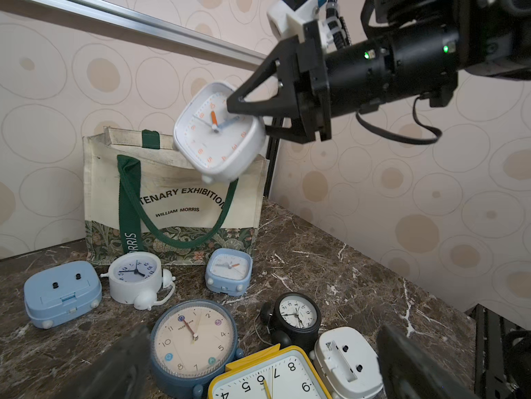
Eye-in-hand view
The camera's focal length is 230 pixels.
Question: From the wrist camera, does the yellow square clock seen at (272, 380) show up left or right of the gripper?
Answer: right

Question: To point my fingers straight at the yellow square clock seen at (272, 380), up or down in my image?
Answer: down

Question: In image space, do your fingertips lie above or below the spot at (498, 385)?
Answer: above

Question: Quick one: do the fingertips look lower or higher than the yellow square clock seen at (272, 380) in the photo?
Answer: higher

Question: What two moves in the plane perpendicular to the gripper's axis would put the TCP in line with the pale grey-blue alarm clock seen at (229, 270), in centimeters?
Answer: 7.1 to the left, then 23.4 down

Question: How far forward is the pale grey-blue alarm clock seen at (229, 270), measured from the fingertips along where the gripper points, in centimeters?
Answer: 30.4

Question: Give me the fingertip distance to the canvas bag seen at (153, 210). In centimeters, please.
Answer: 37.6

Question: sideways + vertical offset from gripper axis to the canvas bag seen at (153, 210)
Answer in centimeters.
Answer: 19.7 to the left, then 10.4 down

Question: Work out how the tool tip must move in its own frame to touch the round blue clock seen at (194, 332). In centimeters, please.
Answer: 10.4 to the left, then 22.7 down, then 16.9 forward

